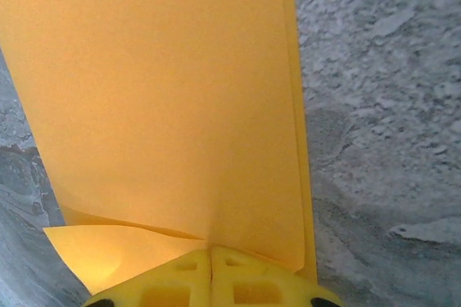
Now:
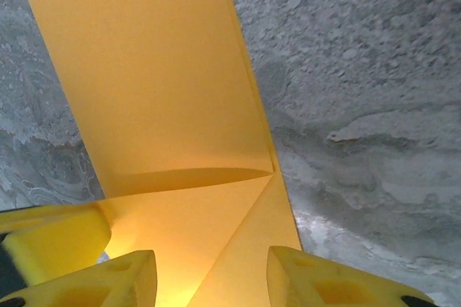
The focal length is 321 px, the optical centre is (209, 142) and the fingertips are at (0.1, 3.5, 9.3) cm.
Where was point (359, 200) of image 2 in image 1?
out of view
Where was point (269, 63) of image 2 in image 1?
[322, 110]
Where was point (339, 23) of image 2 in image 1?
[460, 75]
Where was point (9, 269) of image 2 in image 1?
out of view
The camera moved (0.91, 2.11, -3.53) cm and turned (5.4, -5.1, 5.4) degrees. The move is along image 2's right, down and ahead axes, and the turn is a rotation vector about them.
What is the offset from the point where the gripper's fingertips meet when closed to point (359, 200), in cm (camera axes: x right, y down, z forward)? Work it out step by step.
In image 1: out of view, so can't triangulate
Depth ≈ 9.5 cm
Right of the camera = (x - centre x) × depth / focal length = (359 - 209) × 9.5 / 321 = 4.4 cm
Down from the camera = (y - centre y) × depth / focal length = (200 - 142) × 9.5 / 321 = 1.7 cm
From the fingertips = (right, down, depth) - fingertips = (4.4, 1.7, 9.5) - (0.1, 3.5, 9.3) = (4.3, -1.8, 0.2) cm
Between the fingers? maybe
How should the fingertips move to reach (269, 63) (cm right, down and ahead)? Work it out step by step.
In image 1: (322, 110)
Lens distortion: small
With the camera's turn undone = (322, 110) rotated by (-5.4, 5.1, -5.4) degrees = (352, 128)
Disparity in x = 352 - 269 = 83 px
Pixels from centre = 352 - 209 = 143 px
Depth = (focal length × move right - pixels from centre × move ahead) / disparity = (321 × 0.91 - 143 × (-3.53)) / 83 = (292.11 - (-504.79)) / 83 = 796.9 / 83 = 9.6 cm
Right of the camera = (x - centre x) × depth / focal length = (269 - 209) × 9.6 / 321 = 1.8 cm
Down from the camera = (y - centre y) × depth / focal length = (63 - 142) × 9.6 / 321 = -2.4 cm
From the fingertips = (right, down, depth) - fingertips = (1.8, -2.4, 9.6) - (0.1, 3.5, 9.3) = (1.7, -5.9, 0.3) cm
Between the fingers? no
